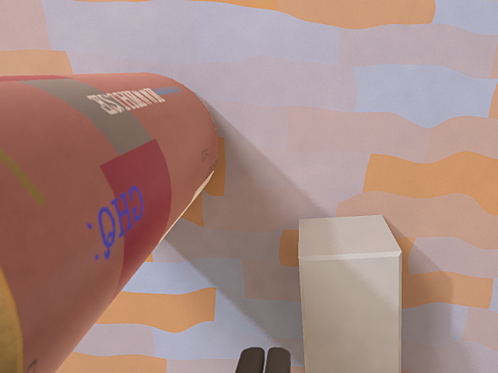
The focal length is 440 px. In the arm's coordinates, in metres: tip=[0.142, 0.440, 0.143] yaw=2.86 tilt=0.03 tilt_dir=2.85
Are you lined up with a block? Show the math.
Block: pixel (350, 295)
Where the gripper would land: (281, 227)
Error right in the image ≈ 0.025 m
Error up in the image ≈ -0.010 m
Image right, in the arm's axes = (cos(yaw), sin(yaw)) = (cos(2.86), sin(2.86)) = (-0.961, 0.278)
Image up, in the arm's axes = (-sin(yaw), cos(yaw)) = (-0.278, -0.961)
Move = error right · image right + error up · image up = 0.025 · (-0.961, 0.278) + (-0.010) · (-0.278, -0.961) = (-0.021, 0.017) m
Target = tip + move = (0.142, 0.440) + (-0.021, 0.017) = (0.121, 0.457) m
Length of the move = √((-0.021)² + 0.017²) = 0.027 m
Lined up (within 0.02 m)? 0.027 ≥ 0.02, so no
